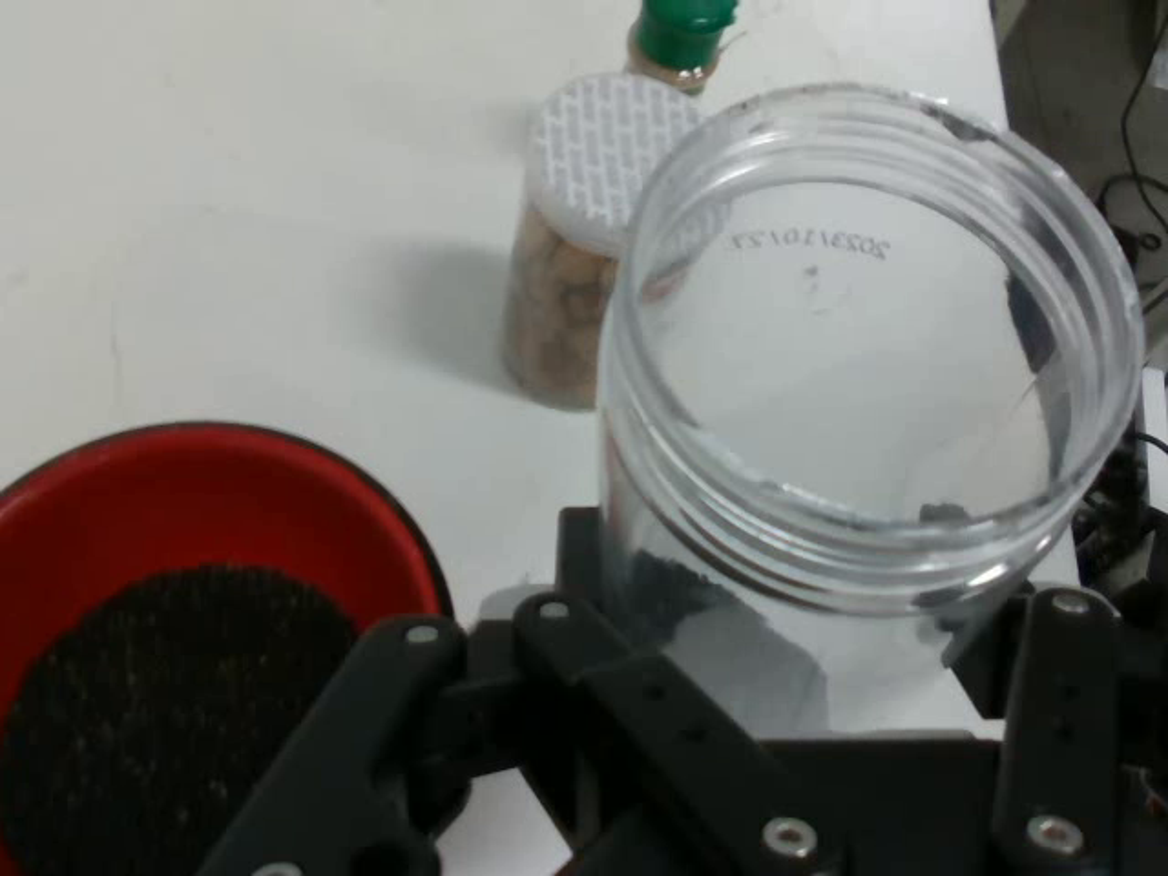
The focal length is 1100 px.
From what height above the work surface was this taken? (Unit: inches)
15.3 inches
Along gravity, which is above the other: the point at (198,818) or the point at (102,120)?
the point at (198,818)
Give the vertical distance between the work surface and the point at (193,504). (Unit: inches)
1.4 inches
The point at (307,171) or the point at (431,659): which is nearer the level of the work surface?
the point at (307,171)
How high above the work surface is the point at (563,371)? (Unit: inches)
1.0 inches
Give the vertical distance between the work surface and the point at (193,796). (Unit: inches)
1.3 inches
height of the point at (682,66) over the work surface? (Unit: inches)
3.1 inches
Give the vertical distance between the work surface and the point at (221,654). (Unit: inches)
0.8 inches
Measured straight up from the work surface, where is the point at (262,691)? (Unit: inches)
0.9 inches
